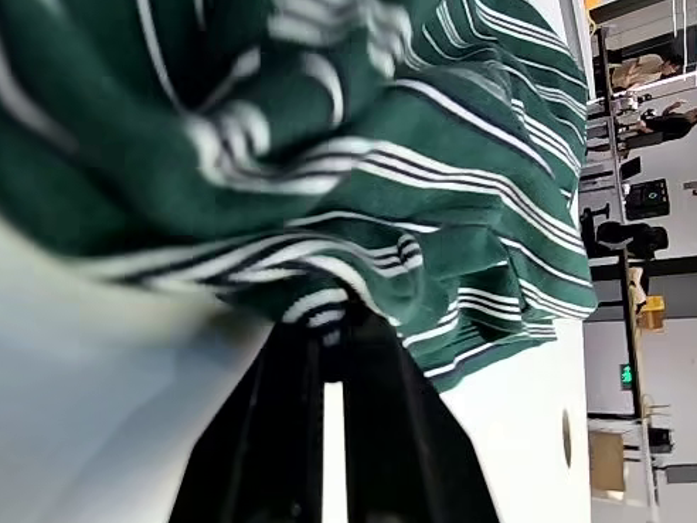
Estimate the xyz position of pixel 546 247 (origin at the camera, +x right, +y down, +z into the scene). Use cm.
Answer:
(8.0, -0.6, 17.4)

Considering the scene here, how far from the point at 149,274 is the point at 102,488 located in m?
0.045

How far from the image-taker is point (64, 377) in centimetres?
8.5

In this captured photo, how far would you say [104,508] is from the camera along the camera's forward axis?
0.087 m

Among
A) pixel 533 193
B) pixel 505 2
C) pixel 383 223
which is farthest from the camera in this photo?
pixel 505 2

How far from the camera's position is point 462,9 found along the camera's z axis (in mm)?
193

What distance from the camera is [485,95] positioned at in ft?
0.408

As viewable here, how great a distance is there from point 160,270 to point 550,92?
0.733 ft

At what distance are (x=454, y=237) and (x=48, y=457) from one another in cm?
10.7

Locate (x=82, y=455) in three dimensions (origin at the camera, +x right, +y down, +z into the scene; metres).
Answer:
(-0.053, 0.039, 0.086)

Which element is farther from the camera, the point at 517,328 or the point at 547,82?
the point at 547,82

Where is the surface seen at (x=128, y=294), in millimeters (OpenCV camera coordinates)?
(-48, 7, 93)

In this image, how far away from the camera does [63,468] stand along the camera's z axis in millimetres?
84

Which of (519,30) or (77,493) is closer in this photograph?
(77,493)

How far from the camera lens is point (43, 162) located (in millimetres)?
76

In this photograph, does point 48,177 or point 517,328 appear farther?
point 517,328

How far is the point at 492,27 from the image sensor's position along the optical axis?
0.701 feet

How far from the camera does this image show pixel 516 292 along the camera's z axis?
0.155 meters

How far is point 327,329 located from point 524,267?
0.110 meters

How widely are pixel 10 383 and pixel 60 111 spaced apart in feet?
0.165

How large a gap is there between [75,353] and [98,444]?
0.019 m

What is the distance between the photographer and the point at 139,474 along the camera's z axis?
0.092 meters

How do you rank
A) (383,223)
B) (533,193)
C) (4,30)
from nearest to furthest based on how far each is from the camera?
1. (4,30)
2. (383,223)
3. (533,193)
